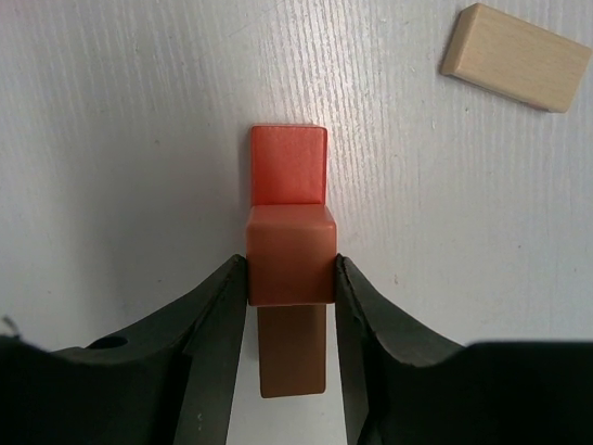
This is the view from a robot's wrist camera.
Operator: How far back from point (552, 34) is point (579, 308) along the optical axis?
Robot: Something like 5.3 cm.
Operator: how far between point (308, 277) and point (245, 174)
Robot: Just about 7.0 cm.
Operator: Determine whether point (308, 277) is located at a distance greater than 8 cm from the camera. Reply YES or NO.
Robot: YES
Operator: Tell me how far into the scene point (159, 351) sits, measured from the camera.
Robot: Close to 6.8 cm.
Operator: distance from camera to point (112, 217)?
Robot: The camera is 19.4 cm from point (112, 217).
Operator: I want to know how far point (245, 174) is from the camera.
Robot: Estimated at 19.5 cm.
